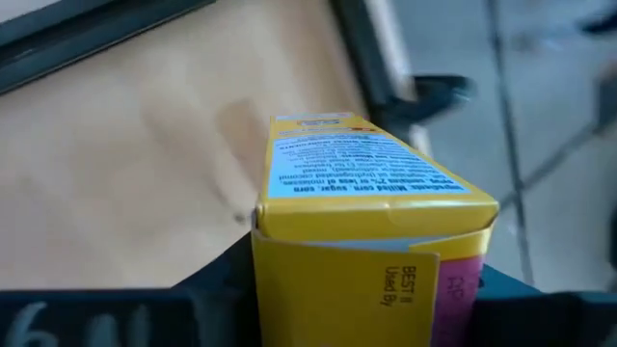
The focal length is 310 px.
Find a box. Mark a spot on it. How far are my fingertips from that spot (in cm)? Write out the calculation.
Where the fingertips would meet: at (339, 231), depth: about 11.0 cm
Box: at (371, 232), depth: about 5.2 cm
Ahead = object depth - fingertip depth = 5.2 - 11.0 = -5.8 cm
Right of the fingertips: about 0.0 cm
Down from the fingertips: about -1.0 cm
Straight-line distance = sqrt(ahead^2 + right^2 + down^2) = sqrt((-5.8)^2 + 0.0^2 + (-1.0)^2) = 5.9 cm
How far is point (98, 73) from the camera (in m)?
0.154
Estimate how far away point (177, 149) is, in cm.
17.9
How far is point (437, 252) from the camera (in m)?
0.052
